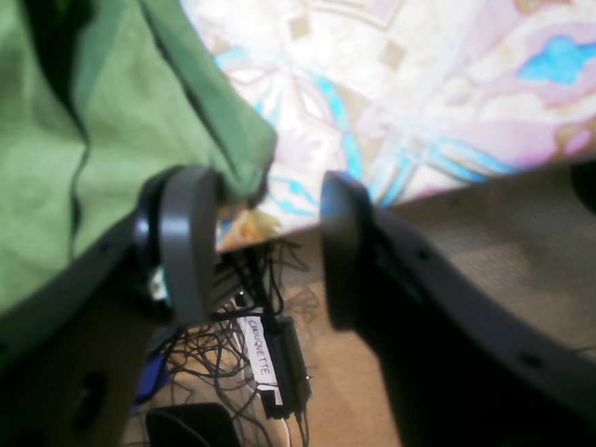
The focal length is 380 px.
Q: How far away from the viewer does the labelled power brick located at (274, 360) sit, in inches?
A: 35.0 inches
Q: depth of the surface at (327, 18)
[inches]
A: 5.1 inches
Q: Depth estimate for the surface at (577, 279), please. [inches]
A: 29.6 inches
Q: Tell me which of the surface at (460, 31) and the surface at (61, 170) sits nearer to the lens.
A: the surface at (460, 31)
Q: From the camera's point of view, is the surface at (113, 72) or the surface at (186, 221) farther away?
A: the surface at (113, 72)
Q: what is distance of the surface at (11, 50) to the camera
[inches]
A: 5.8 inches
